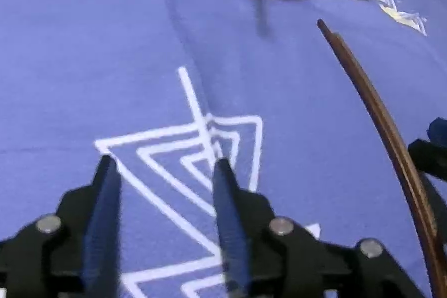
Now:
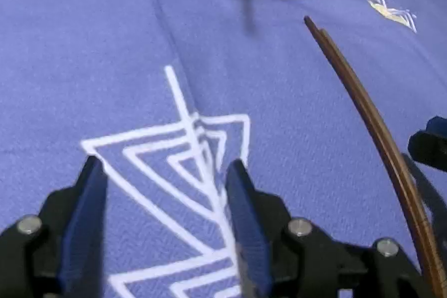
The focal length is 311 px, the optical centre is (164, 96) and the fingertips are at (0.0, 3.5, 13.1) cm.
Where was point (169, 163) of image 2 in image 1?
[183, 164]
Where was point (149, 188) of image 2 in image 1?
[163, 188]
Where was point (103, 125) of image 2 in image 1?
[118, 125]
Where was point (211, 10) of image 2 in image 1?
[225, 11]
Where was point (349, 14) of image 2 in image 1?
[361, 17]
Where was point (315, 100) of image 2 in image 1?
[327, 102]
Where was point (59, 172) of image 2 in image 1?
[74, 170]
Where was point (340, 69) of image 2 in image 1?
[352, 71]
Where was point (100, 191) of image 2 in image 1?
[115, 190]
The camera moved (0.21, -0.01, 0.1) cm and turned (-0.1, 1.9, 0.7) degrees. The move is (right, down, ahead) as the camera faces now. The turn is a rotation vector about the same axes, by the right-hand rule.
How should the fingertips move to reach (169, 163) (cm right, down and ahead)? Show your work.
In image 1: (183, 164)
Lens distortion: small
Without the rotation = (183, 164) rotated by (0.1, -1.9, -0.7) degrees = (173, 163)
Parallax in x = 173 − 169 = 4 px, too small to triangulate
Estimated depth ≈ 13.3 cm
Right of the camera = (x − centre x) × depth ÷ focal length = (169 − 164) × 13.3 ÷ 311 = 0.2 cm
Down from the camera = (y − centre y) × depth ÷ focal length = (163 − 96) × 13.3 ÷ 311 = 2.9 cm
Offset = (right, down, depth) − fingertips = (0.2, 2.9, 13.3) − (0.0, 3.5, 13.1) = (0.2, -0.6, 0.2) cm
Would the fingertips close on that exact spot? yes
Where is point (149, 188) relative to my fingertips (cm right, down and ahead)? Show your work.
In image 1: (163, 188)
Lens distortion: small
Without the rotation = (163, 188) rotated by (0.1, -1.9, -0.7) degrees = (154, 188)
Parallax in x = 154 − 149 = 5 px, too small to triangulate
Estimated depth ≈ 12.5 cm
Right of the camera = (x − centre x) × depth ÷ focal length = (149 − 164) × 12.5 ÷ 311 = -0.6 cm
Down from the camera = (y − centre y) × depth ÷ focal length = (188 − 96) × 12.5 ÷ 311 = 3.7 cm
Offset = (right, down, depth) − fingertips = (-0.6, 3.7, 12.5) − (0.0, 3.5, 13.1) = (-0.6, 0.2, -0.6) cm
Would the fingertips close on that exact spot? yes
